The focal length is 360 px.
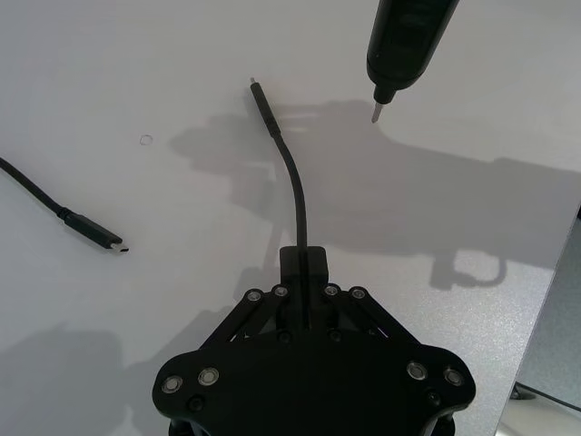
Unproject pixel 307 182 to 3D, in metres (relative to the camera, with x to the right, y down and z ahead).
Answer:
(0.011, -0.023, 0.224)

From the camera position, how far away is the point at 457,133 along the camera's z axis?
0.848ft

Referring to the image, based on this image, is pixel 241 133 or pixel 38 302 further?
pixel 241 133

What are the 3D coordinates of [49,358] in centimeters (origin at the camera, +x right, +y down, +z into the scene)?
(-11.5, 6.6, 16.9)

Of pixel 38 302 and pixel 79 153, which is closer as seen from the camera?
pixel 38 302

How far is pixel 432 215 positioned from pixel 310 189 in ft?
0.264

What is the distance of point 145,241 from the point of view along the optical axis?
194 mm

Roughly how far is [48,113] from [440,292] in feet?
0.856

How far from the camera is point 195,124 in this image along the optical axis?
23.0 centimetres

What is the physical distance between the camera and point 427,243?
219 millimetres

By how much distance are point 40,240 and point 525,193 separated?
0.302 meters

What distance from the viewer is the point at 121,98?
0.757 ft

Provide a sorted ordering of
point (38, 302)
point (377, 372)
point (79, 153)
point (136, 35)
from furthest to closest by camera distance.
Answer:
point (136, 35), point (79, 153), point (38, 302), point (377, 372)

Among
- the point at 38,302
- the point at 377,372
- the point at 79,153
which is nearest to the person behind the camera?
the point at 377,372

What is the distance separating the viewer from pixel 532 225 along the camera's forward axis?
0.770 feet

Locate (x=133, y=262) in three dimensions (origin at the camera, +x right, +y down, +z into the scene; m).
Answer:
(-0.083, 0.022, 0.189)

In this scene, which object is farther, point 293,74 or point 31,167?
point 293,74

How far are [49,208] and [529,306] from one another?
0.280 meters

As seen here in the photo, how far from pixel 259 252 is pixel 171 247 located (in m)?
0.048

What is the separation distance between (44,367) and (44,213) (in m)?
0.080

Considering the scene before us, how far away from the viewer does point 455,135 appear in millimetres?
258

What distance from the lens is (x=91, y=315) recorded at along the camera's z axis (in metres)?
0.178

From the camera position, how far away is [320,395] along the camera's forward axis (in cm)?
9.5
